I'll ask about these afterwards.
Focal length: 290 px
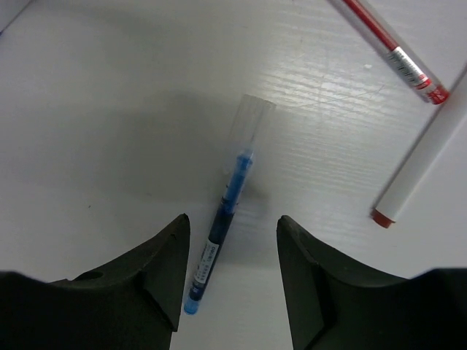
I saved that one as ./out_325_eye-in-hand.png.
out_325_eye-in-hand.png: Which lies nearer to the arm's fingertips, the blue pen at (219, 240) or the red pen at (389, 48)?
blue pen
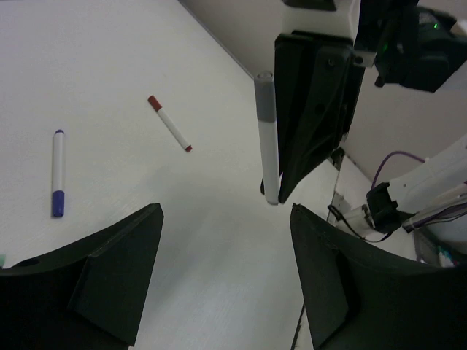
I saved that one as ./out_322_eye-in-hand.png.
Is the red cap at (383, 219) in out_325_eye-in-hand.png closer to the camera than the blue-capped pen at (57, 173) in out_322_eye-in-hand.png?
Yes
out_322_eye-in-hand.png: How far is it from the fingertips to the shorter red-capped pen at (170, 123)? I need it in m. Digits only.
0.400
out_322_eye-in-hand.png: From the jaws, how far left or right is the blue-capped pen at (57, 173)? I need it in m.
0.219 left
